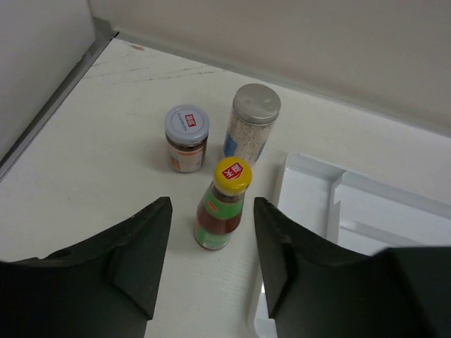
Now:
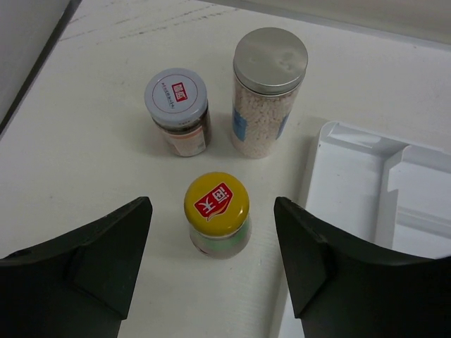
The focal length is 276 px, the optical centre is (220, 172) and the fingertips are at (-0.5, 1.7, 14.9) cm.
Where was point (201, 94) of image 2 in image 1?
[205, 123]
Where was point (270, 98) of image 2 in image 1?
[256, 126]
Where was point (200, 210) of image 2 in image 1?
[225, 175]
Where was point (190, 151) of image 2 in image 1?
[189, 168]
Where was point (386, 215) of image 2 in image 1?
[333, 223]
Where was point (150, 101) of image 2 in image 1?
[169, 124]
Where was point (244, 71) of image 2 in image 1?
[240, 107]
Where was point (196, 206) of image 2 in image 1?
[222, 173]
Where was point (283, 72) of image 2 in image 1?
[265, 110]
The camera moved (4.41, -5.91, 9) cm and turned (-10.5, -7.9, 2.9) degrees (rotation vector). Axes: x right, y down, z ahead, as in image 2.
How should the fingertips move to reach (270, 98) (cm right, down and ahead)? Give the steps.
Match in image 1: (256, 126)
Lens distortion: small
With the camera's turn undone = (256, 126) rotated by (10.5, 7.9, -2.9) degrees = (295, 67)
Parallax in y = 67 - 98 = -31 px
Pixels from centre = 67 - 172 = -105 px
Depth = (focal length * move down - pixels from centre * move ahead) / parallax = (276 * (-5.91) - (-105) * 9) / (-31) = (-1631.16 - (-945)) / (-31) = -686.16 / (-31) = 22.1 cm
Right of the camera = (x - centre x) * depth / focal length = (270 - 220) * 22.1 / 276 = 4.0 cm
Down from the camera = (y - centre y) * depth / focal length = (98 - 172) * 22.1 / 276 = -5.9 cm
From the fingertips = (right, down, depth) - fingertips = (4.0, -5.9, 22.1) - (-0.5, 1.7, 14.9) = (4.5, -7.6, 7.2) cm
If I closed now, would that point be between the fingertips? no
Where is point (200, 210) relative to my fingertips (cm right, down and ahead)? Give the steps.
Match in image 1: (225, 175)
Lens distortion: small
With the camera's turn undone = (225, 175) rotated by (10.5, 7.9, -2.9) degrees = (263, 122)
Parallax in y = 122 - 210 = -88 px
Pixels from centre = 122 - 172 = -50 px
Depth = (focal length * move down - pixels from centre * move ahead) / parallax = (276 * (-5.91) - (-50) * 9) / (-88) = (-1631.16 - (-450)) / (-88) = -1181.16 / (-88) = 13.4 cm
Right of the camera = (x - centre x) * depth / focal length = (200 - 220) * 13.4 / 276 = -1.0 cm
Down from the camera = (y - centre y) * depth / focal length = (210 - 172) * 13.4 / 276 = 1.8 cm
From the fingertips = (right, down, depth) - fingertips = (-1.0, 1.8, 13.4) - (-0.5, 1.7, 14.9) = (-0.5, 0.1, -1.5) cm
If I closed now, would that point be between the fingertips? maybe
